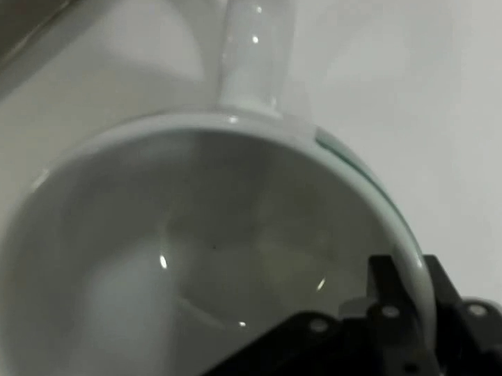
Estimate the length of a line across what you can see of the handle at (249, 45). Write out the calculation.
Real size: about 2.5 cm
Edges: (224, 43), (290, 49)
Size in the image = sqrt((290 - 224)^2 + (49 - 43)^2) = 66 px
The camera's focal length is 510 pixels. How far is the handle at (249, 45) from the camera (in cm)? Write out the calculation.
Distance = focal length * real size / size in the image = 510 * 2.5 / 66 = 19.3 cm
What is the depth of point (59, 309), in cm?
16.4
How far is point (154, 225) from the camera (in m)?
0.198
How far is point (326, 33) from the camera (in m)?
0.196
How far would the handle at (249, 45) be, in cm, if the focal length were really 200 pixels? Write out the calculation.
Distance = focal length * real size / size in the image = 200 * 2.5 / 66 = 7.6 cm
